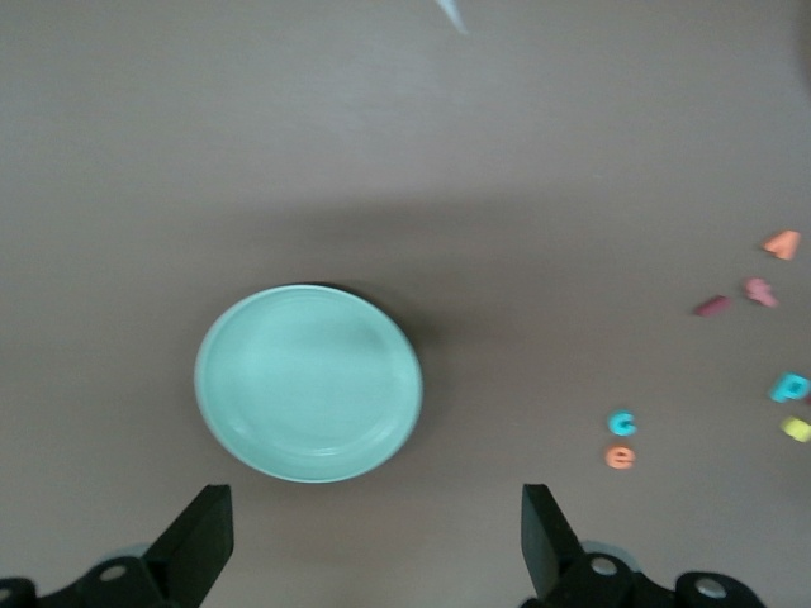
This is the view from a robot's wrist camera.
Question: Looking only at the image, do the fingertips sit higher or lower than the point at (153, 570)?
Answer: In the image, the fingertips appear higher than the point at (153, 570).

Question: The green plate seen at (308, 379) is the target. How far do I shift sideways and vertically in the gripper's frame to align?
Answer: Shift 0.085 m left and 0.029 m down.

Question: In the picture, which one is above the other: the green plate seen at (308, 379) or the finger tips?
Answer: The green plate seen at (308, 379) appears above the finger tips in the picture.

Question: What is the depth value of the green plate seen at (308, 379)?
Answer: Estimated at 0.460 m.

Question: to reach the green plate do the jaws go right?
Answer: No.

